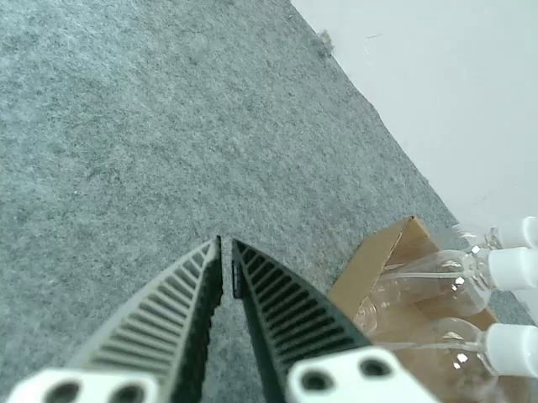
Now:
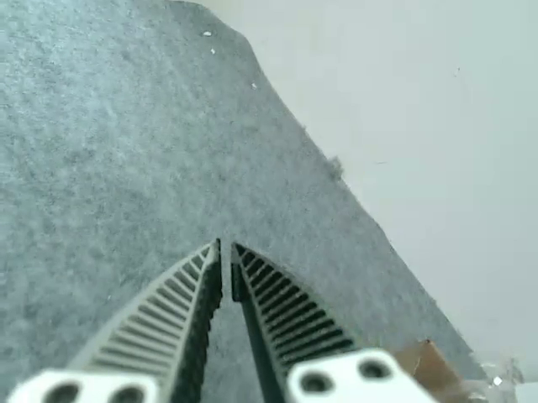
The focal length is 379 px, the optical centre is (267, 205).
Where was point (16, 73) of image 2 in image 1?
out of view
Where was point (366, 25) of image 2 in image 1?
out of view
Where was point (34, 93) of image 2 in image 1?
out of view
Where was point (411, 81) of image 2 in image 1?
out of view
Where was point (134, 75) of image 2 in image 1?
out of view
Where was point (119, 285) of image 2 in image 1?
[88, 179]
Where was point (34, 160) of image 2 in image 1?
out of view
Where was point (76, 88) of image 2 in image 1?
out of view
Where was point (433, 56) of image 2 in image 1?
out of view
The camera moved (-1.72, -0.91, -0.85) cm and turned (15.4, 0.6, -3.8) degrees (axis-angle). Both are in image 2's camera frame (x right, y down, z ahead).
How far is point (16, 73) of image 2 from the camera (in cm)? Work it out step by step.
In image 1: out of view, so can't triangulate
Estimated depth ~ 24.2 cm
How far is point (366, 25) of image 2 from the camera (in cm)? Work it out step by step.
In image 1: out of view, so can't triangulate
Estimated depth ~ 54.6 cm
